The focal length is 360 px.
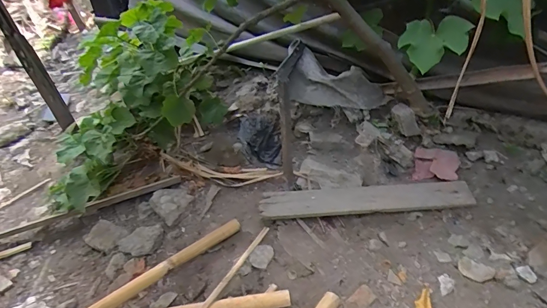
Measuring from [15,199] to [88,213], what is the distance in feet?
1.162

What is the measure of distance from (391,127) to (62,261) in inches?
42.46

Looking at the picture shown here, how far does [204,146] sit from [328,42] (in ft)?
1.902

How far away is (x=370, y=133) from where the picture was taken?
3.907 feet

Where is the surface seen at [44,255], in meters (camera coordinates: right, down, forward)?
(-0.655, 0.290, 1.021)

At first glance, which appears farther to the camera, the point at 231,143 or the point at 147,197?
the point at 231,143

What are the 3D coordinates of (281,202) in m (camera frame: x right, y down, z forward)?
(0.023, 0.139, 1.028)

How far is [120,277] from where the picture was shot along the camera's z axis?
940 mm

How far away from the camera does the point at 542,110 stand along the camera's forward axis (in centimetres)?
101.9

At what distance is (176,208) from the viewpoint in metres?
1.053

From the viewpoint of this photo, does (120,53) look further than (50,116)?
No

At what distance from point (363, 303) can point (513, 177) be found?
2.035 ft

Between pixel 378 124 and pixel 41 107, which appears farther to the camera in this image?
pixel 41 107

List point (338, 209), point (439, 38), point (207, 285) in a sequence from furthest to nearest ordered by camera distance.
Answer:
point (338, 209) > point (207, 285) > point (439, 38)

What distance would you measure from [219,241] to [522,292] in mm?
724

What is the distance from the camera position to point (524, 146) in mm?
1090

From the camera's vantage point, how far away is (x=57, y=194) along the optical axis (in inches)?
46.10

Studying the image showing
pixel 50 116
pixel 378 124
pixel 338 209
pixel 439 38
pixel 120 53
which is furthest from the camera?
pixel 50 116

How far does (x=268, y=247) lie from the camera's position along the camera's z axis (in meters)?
0.939

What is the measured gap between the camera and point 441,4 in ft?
3.036

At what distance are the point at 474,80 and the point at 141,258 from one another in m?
1.004

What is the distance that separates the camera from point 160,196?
3.479ft

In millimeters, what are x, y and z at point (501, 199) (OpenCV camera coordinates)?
(635, 127, 991)
